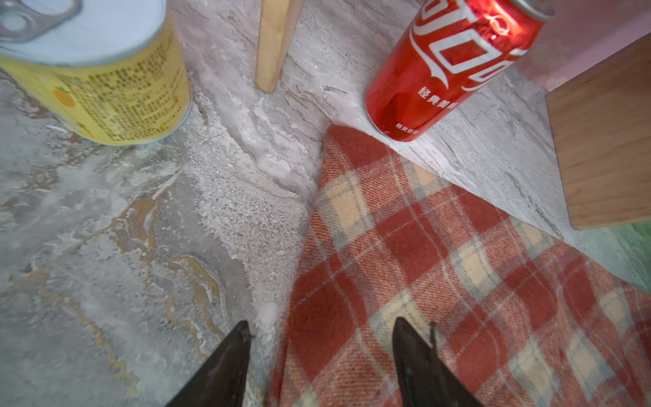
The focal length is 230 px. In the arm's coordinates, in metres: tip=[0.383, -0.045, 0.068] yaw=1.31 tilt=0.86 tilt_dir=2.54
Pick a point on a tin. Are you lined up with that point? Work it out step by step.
Tin: at (93, 55)
Spot straight below the gripper: (291, 314)
Error right in the image ≈ -0.098 m
Error up in the image ≈ 0.098 m
Image right, in the arm's axes = (cos(yaw), sin(yaw)) = (cos(1.31), sin(1.31)) = (0.258, 0.966)
Image up, in the arm's axes = (-sin(yaw), cos(yaw)) = (-0.966, 0.258)
Move = error right * image right + error up * image up = -0.098 * (0.258, 0.966) + 0.098 * (-0.966, 0.258) = (-0.120, -0.069) m
Target = tip + move = (0.383, -0.045) + (-0.120, -0.069) = (0.263, -0.114) m
Distance to move = sqrt((-0.120)^2 + (-0.069)^2) = 0.138 m
Lined up (within 0.02 m)? 0.138 >= 0.02, so no
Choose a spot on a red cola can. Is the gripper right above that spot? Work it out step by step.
Red cola can: at (464, 38)
Spot straight below the gripper: (291, 314)
Error right in the image ≈ 0.070 m
Error up in the image ≈ 0.137 m
Image right, in the arm's axes = (cos(yaw), sin(yaw)) = (cos(1.31), sin(1.31)) = (0.258, 0.966)
Image up, in the arm's axes = (-sin(yaw), cos(yaw)) = (-0.966, 0.258)
Move = error right * image right + error up * image up = 0.070 * (0.258, 0.966) + 0.137 * (-0.966, 0.258) = (-0.114, 0.103) m
Target = tip + move = (0.383, -0.045) + (-0.114, 0.103) = (0.269, 0.058) m
Distance to move = sqrt((-0.114)^2 + 0.103^2) = 0.154 m
Lined up (within 0.02 m)? 0.154 >= 0.02, so no
